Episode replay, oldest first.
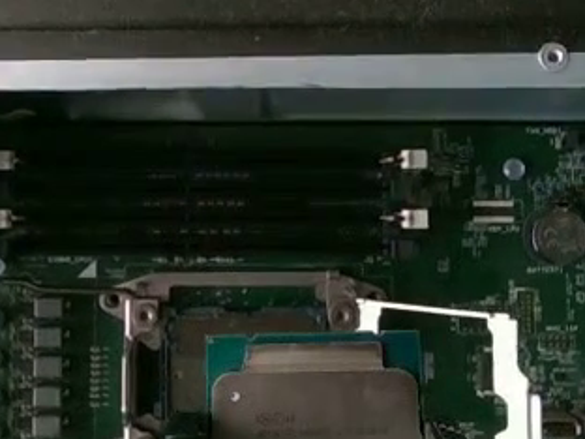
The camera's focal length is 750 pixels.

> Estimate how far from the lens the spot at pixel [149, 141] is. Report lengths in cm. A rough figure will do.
27cm
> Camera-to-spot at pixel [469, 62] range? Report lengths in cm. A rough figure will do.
12cm
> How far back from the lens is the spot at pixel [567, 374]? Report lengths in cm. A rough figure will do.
28cm
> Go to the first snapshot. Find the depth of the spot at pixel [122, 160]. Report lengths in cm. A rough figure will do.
27cm
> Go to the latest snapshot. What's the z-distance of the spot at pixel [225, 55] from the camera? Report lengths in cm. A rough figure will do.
12cm
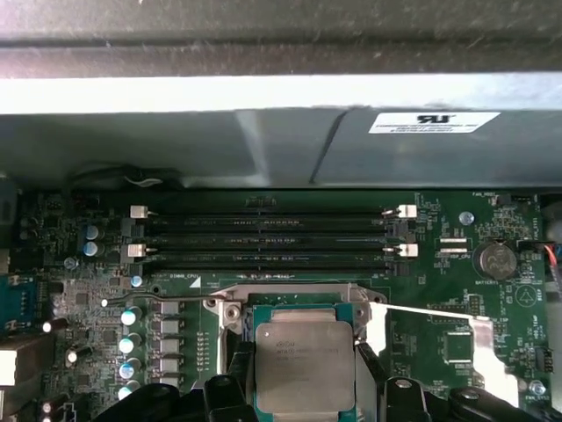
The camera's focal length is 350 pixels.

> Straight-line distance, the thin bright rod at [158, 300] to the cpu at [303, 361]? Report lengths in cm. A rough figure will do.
9cm
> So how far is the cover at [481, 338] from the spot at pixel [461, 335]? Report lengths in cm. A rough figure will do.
5cm
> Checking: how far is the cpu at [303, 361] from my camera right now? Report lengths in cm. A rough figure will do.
15cm
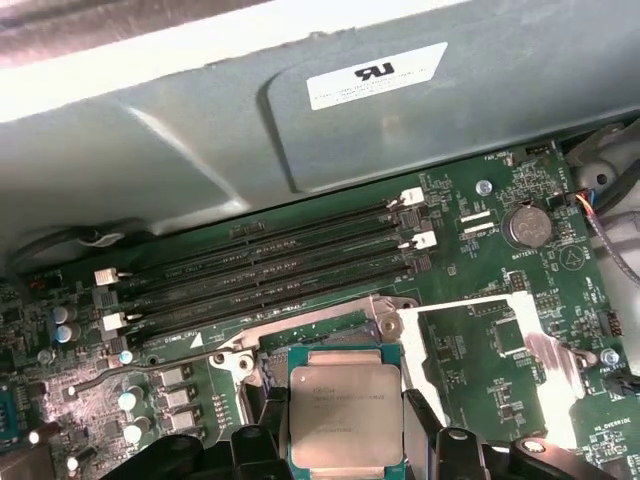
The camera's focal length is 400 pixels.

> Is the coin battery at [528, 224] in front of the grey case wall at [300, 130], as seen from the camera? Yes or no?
No
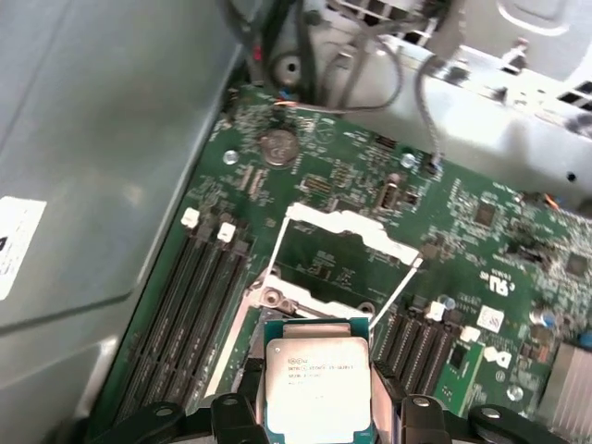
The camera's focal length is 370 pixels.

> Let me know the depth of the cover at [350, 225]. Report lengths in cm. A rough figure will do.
16cm
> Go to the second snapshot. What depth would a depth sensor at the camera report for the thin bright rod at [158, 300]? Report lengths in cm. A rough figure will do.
19cm
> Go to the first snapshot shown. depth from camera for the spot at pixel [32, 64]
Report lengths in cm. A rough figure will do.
12cm
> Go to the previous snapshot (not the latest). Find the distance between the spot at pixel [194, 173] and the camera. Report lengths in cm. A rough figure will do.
13cm
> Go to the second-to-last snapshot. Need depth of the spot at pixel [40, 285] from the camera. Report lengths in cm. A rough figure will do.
19cm
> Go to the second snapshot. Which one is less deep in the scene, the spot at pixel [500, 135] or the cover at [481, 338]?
The spot at pixel [500, 135]
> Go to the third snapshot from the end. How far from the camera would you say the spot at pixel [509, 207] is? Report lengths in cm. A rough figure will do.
20cm
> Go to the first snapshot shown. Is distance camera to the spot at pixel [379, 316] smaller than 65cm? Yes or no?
Yes
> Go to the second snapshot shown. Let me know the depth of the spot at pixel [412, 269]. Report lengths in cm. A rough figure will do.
20cm
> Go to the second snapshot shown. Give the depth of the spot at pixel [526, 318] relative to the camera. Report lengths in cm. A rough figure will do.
20cm
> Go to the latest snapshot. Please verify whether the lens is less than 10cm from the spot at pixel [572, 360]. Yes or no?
No
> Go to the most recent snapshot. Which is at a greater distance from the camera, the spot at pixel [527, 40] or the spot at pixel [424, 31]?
The spot at pixel [424, 31]
